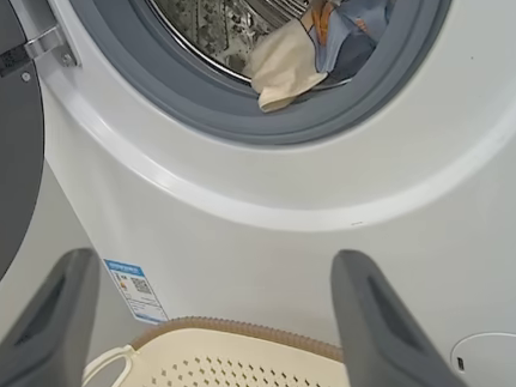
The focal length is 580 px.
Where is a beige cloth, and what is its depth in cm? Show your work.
Pixel: (278, 72)
Edge pixels: (251, 85), (313, 47)
Size in the image = √((313 − 251)² + (85 − 47)²) = 73 px
Physical size ≈ 6.4 cm
Distance = focal length × physical size / size in the image = 580 × 6.4 / 73 = 50.8 cm
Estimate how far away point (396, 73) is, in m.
0.380
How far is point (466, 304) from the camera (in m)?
0.438
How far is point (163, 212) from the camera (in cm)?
57.9
